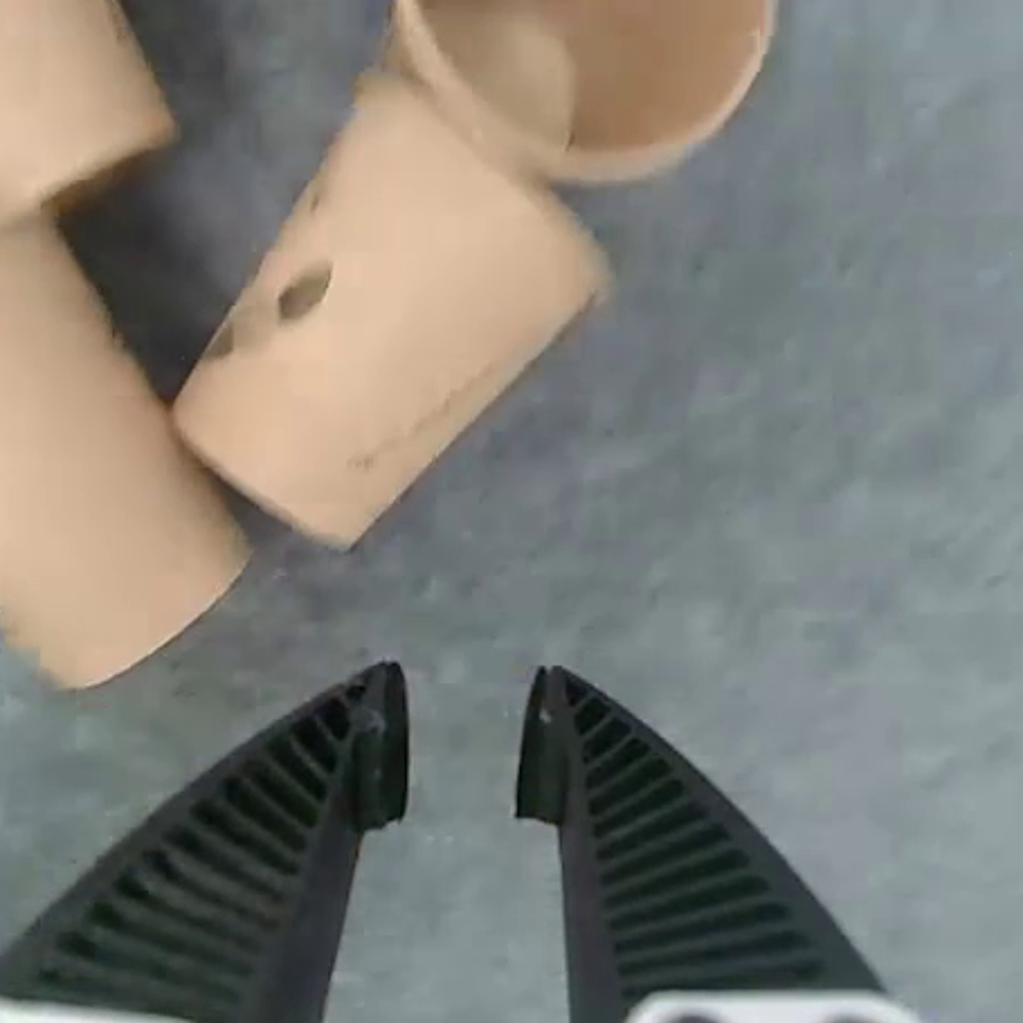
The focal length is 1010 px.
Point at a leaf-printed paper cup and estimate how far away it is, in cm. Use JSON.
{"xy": [659, 73], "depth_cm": 23.5}
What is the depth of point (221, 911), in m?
0.089
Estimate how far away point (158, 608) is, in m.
0.214
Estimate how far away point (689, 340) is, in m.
0.301
